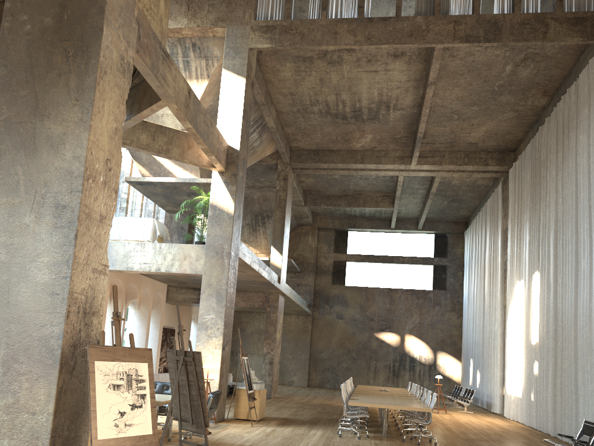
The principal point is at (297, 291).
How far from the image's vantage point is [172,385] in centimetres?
670

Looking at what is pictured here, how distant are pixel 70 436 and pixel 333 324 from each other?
2351cm

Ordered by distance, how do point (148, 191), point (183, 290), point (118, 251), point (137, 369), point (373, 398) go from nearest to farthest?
point (137, 369)
point (373, 398)
point (118, 251)
point (148, 191)
point (183, 290)

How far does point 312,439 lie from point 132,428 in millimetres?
5870

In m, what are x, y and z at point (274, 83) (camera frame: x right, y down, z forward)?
(-0.67, -6.04, 14.82)

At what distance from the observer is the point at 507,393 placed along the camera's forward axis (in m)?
16.9

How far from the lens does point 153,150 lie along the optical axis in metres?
11.0

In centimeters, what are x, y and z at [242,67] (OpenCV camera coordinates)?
(-129, -534, 1214)

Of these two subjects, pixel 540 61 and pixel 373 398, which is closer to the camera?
pixel 373 398

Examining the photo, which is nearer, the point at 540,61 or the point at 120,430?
the point at 120,430

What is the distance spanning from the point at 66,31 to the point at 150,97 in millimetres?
4165

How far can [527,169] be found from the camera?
16.0 m

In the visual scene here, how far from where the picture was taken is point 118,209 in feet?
51.9

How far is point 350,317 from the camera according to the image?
27.7 m

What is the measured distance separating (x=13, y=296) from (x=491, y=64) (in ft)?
42.1

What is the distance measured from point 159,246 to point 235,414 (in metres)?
4.39

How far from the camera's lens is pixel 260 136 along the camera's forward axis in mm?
17567

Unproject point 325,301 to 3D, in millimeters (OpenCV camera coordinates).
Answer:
(1548, 500, 28047)

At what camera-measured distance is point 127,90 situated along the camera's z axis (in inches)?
211

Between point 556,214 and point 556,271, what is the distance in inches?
58.6

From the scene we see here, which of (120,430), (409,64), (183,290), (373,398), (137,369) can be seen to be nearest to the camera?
(120,430)

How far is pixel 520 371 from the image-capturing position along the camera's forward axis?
614 inches

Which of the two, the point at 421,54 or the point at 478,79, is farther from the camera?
the point at 478,79
